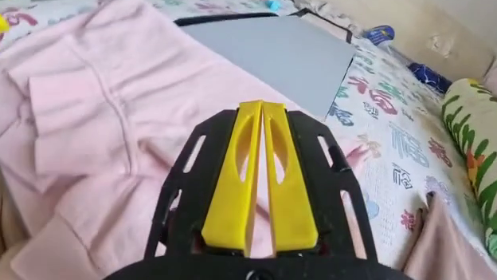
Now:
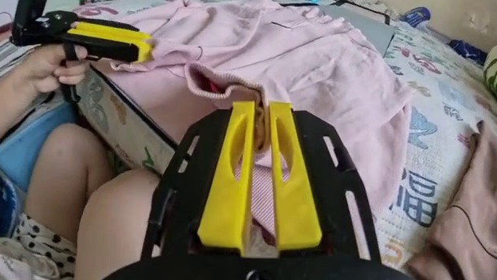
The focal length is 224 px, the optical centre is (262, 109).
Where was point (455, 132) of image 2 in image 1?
[400, 209]
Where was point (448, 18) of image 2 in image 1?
[412, 39]
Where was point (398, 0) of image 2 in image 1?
[363, 15]
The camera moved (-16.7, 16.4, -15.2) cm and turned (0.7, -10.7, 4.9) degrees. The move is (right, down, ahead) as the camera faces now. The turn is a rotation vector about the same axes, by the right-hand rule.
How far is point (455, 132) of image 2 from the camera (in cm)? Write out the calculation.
Same point in image 1: (400, 209)
Lens distortion: too large to triangulate
Depth by eye ≈ 60.3 cm
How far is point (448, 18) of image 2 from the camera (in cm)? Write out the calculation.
Same point in image 1: (412, 39)
Lens distortion: too large to triangulate
Depth by eye ≈ 256.6 cm
